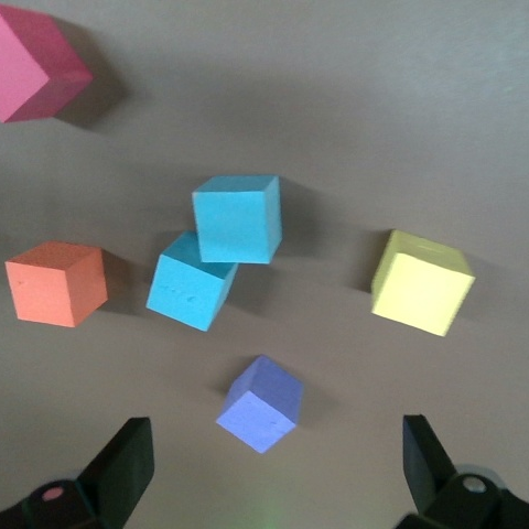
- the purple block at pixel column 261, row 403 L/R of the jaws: left
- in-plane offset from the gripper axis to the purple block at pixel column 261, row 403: left by 3.1 cm, then down by 10.3 cm
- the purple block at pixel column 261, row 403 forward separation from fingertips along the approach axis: 24.1 cm
